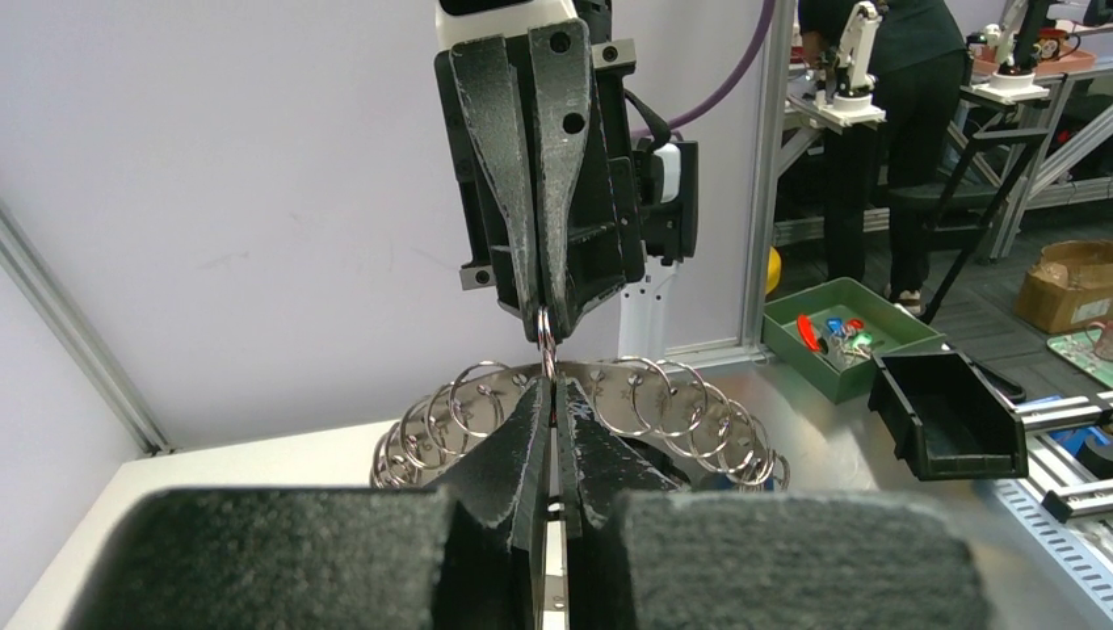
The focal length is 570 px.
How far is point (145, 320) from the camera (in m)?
0.827
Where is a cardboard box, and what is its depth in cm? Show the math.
Location: (1065, 301)
Opposite edges: (1063, 243), (1063, 331)
Span in the image = 331 − 243 = 88 px
Physical span ≈ 33.6 cm
Depth = focal length × physical span / span in the image = 570 × 33.6 / 88 = 217.6 cm
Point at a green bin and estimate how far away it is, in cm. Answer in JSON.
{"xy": [840, 298], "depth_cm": 99.1}
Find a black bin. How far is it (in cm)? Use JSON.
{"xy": [956, 429], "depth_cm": 74.6}
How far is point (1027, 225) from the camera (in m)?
2.734
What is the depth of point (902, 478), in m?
0.707
